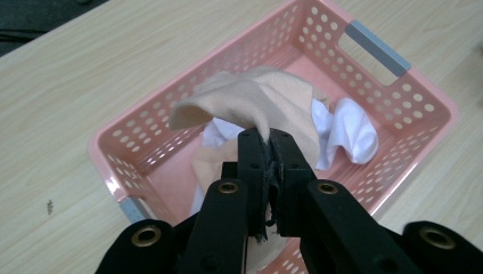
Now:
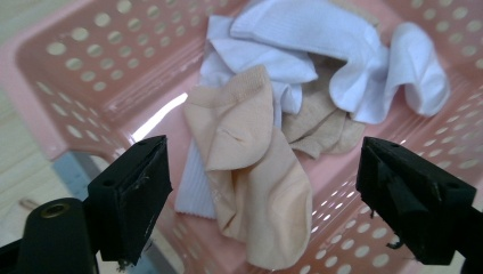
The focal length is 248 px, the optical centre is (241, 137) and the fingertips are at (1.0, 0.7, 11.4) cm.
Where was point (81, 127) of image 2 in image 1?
[130, 180]
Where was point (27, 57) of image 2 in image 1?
[103, 141]
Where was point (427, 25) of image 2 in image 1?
[361, 99]
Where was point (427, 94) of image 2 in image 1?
[361, 148]
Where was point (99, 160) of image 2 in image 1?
[142, 201]
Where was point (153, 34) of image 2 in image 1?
[171, 115]
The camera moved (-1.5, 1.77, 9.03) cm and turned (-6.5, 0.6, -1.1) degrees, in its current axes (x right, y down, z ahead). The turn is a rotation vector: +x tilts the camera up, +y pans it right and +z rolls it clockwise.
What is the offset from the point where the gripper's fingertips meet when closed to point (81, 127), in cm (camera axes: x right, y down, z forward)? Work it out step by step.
In image 1: (130, 180)
Lens distortion: small
Without the rotation = (130, 180) rotated by (6.5, -0.6, 1.1) degrees = (128, 149)
Disparity in x = 128 - 81 = 47 px
Pixels from centre = 128 - 241 = -113 px
Depth = (focal length * move right - pixels from centre * move ahead) / disparity = (248 * (-1.5) - (-113) * 9.03) / 47 = (-372 - (-1020.39)) / 47 = 648.39 / 47 = 13.8 cm
Right of the camera = (x - centre x) * depth / focal length = (81 - 241) * 13.8 / 248 = -8.9 cm
Down from the camera = (y - centre y) * depth / focal length = (127 - 137) * 13.8 / 248 = -0.6 cm
Offset = (right, down, depth) - fingertips = (-8.9, -0.6, 13.8) - (1.0, 0.7, 11.4) = (-9.9, -1.3, 2.4) cm
Between the fingers? no
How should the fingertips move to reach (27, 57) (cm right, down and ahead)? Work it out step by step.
In image 1: (103, 141)
Lens distortion: small
Without the rotation = (103, 141) rotated by (6.5, -0.6, 1.1) degrees = (99, 110)
Disparity in x = 99 - 27 = 72 px
Pixels from centre = 99 - 241 = -142 px
Depth = (focal length * move right - pixels from centre * move ahead) / disparity = (248 * (-1.5) - (-142) * 9.03) / 72 = (-372 - (-1282.26)) / 72 = 910.26 / 72 = 12.6 cm
Right of the camera = (x - centre x) * depth / focal length = (27 - 241) * 12.6 / 248 = -10.9 cm
Down from the camera = (y - centre y) * depth / focal length = (57 - 137) * 12.6 / 248 = -4.1 cm
Offset = (right, down, depth) - fingertips = (-10.9, -4.1, 12.6) - (1.0, 0.7, 11.4) = (-11.9, -4.8, 1.2) cm
Between the fingers? no
